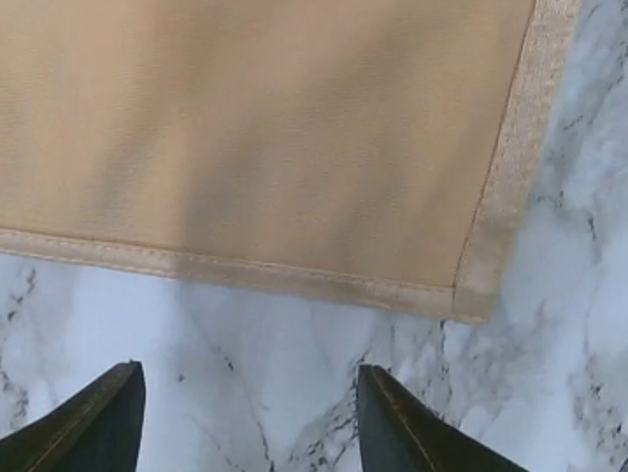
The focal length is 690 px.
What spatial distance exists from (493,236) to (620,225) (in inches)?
1.09

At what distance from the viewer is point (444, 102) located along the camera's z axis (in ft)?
0.487

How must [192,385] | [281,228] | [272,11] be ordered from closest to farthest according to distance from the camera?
[272,11]
[281,228]
[192,385]

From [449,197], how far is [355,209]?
0.021 m

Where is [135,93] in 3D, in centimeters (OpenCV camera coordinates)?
(-3.9, -3.1, 15.1)

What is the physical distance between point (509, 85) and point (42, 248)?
115 millimetres

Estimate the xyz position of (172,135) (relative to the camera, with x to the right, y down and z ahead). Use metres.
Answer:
(-0.032, -0.022, 0.154)

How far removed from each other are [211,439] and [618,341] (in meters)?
0.112

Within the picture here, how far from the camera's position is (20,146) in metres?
0.157

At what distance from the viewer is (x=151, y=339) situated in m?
0.178

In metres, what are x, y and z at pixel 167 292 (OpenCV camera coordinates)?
(-0.037, 0.014, 0.172)

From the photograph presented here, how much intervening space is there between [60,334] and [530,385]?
12.5 cm

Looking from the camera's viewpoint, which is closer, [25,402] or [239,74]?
[239,74]

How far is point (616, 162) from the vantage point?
152 millimetres

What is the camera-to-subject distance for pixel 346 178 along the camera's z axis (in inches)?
6.18

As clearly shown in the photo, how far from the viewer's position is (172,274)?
0.170m

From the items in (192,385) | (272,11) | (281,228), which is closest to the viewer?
(272,11)

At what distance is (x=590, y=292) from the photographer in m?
0.166

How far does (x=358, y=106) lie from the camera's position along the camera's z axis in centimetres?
15.0

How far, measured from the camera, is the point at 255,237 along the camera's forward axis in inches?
6.47

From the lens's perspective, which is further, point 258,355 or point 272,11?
point 258,355

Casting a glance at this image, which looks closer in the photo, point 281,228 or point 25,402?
point 281,228

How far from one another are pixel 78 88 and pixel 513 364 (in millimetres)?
124
